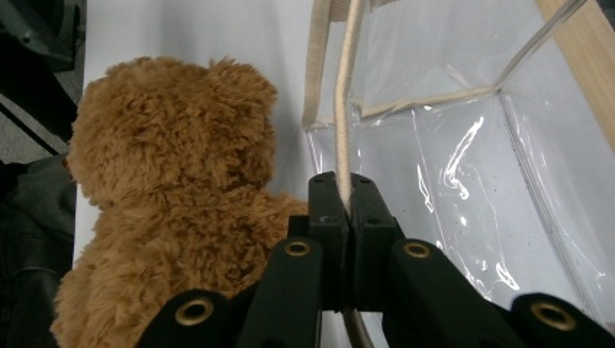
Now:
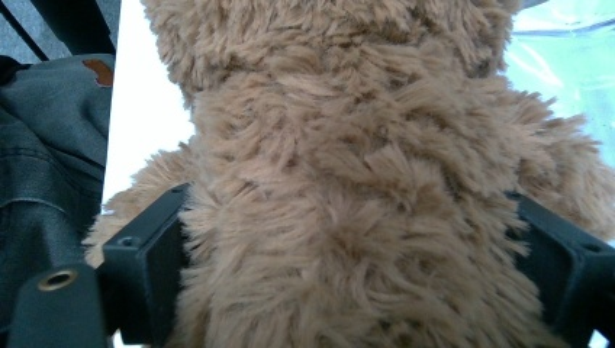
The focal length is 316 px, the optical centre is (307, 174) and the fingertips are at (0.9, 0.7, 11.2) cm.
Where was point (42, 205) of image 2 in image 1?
[40, 270]
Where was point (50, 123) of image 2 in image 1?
[40, 214]
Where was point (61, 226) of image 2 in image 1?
[53, 283]
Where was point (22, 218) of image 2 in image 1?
[27, 281]
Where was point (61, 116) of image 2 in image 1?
[47, 208]
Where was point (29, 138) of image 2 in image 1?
[29, 225]
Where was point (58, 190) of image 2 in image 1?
[50, 258]
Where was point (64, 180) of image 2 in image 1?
[54, 250]
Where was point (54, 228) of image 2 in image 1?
[48, 285]
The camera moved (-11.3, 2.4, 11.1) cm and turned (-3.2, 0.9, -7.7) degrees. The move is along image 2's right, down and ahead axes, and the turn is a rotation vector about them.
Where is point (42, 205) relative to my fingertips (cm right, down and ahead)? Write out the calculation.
Match in image 1: (40, 270)
Lens distortion: small, but there's too little parallax to triangulate reliably
Depth by eye ~ 21.7 cm
Right of the camera ~ -18.4 cm
Down from the camera ~ 2.2 cm
Offset = (right, down, depth) - fingertips = (-18.4, 2.2, 21.7) - (0.9, 0.7, 11.2) = (-19.3, 1.5, 10.5) cm
Between the fingers? no
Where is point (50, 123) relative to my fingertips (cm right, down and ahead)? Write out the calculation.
Match in image 1: (40, 214)
Lens distortion: small
With the camera's turn undone = (40, 214) rotated by (3.2, -0.9, 7.7) degrees = (30, 160)
Parallax in y = 160 - 123 = 37 px
Pixels from centre = 160 - 174 = -14 px
Depth = (focal length * move down - pixels from centre * move ahead) / parallax = (316 * 2.4 - (-14) * 11.1) / 37 = (758.4 - (-155.4)) / 37 = 913.8 / 37 = 24.7 cm
Right of the camera ~ -20.3 cm
Down from the camera ~ -4.0 cm
Offset = (right, down, depth) - fingertips = (-20.3, -4.0, 24.7) - (0.9, 0.7, 11.2) = (-21.2, -4.7, 13.5) cm
Between the fingers? no
